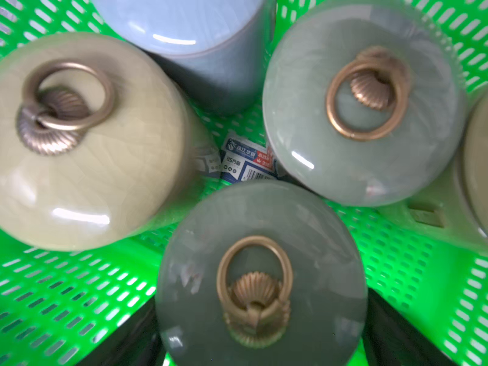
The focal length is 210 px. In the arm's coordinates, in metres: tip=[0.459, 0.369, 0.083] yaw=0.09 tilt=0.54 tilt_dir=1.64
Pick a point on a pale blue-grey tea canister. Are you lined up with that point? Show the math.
Pale blue-grey tea canister: at (207, 40)
Where the gripper would land: (264, 298)
Offset right in the image ≈ -0.023 m
Offset up in the image ≈ 0.100 m
Image right, in the arm's axes = (cos(yaw), sin(yaw)) = (cos(0.09), sin(0.09)) = (0.996, 0.090)
Image up, in the arm's axes = (-sin(yaw), cos(yaw)) = (-0.090, 0.996)
Move = offset right * image right + offset up * image up = -0.023 * (0.996, 0.090) + 0.100 * (-0.090, 0.996) = (-0.032, 0.098) m
New position = tip + move = (0.459, 0.369) + (-0.032, 0.098) = (0.427, 0.467) m
Length of the move = sqrt((-0.032)^2 + 0.098^2) = 0.103 m
Lined up (within 0.02 m)? 0.103 >= 0.02, so no
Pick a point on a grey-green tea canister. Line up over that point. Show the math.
Grey-green tea canister: at (365, 95)
Where the gripper would land: (264, 298)
Offset right in the image ≈ 0.033 m
Offset up in the image ≈ 0.074 m
Image right, in the arm's axes = (cos(yaw), sin(yaw)) = (cos(0.09), sin(0.09)) = (0.996, 0.090)
Image up, in the arm's axes = (-sin(yaw), cos(yaw)) = (-0.090, 0.996)
Move = offset right * image right + offset up * image up = 0.033 * (0.996, 0.090) + 0.074 * (-0.090, 0.996) = (0.026, 0.077) m
New position = tip + move = (0.459, 0.369) + (0.026, 0.077) = (0.485, 0.446) m
Length of the move = sqrt(0.026^2 + 0.077^2) = 0.081 m
Already lined up (within 0.02 m)? 0.081 >= 0.02, so no
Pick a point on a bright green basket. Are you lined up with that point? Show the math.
Bright green basket: at (50, 303)
Where the gripper would land: (264, 298)
Offset right in the image ≈ -0.110 m
Offset up in the image ≈ -0.007 m
Image right, in the arm's axes = (cos(yaw), sin(yaw)) = (cos(0.09), sin(0.09)) = (0.996, 0.090)
Image up, in the arm's axes = (-sin(yaw), cos(yaw)) = (-0.090, 0.996)
Move = offset right * image right + offset up * image up = -0.110 * (0.996, 0.090) + (-0.007) * (-0.090, 0.996) = (-0.109, -0.017) m
New position = tip + move = (0.459, 0.369) + (-0.109, -0.017) = (0.350, 0.352) m
Length of the move = sqrt((-0.109)^2 + (-0.017)^2) = 0.110 m
Lined up (within 0.02 m)? 0.110 >= 0.02, so no
